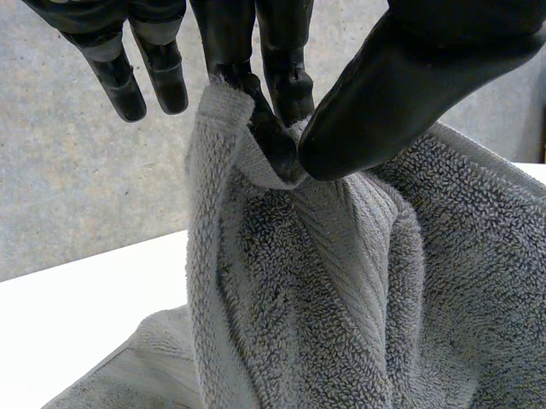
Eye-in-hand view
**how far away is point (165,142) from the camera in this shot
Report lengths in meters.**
0.642

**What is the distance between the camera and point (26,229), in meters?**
0.564

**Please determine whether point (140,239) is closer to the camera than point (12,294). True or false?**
false

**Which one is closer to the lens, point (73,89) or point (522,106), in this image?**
point (73,89)

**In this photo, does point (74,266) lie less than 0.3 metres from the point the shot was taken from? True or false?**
false

